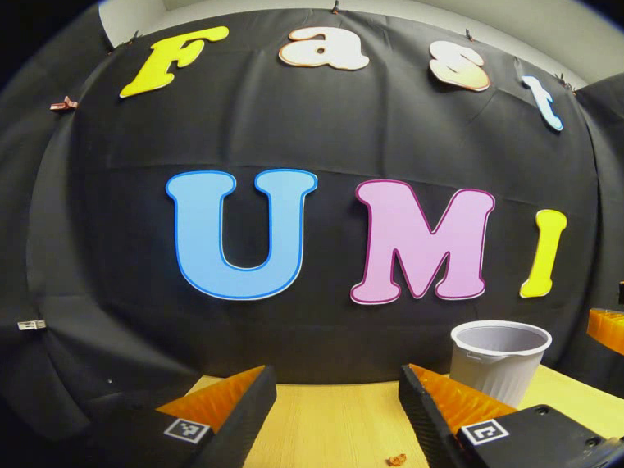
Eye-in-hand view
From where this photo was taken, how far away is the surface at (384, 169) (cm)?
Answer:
57.3
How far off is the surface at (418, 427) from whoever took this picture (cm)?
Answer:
8.5
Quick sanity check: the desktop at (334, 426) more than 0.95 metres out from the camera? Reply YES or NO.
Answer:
NO
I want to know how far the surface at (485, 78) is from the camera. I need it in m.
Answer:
0.557
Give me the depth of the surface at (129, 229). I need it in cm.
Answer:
55.7
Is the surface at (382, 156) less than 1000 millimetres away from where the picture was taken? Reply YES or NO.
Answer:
YES
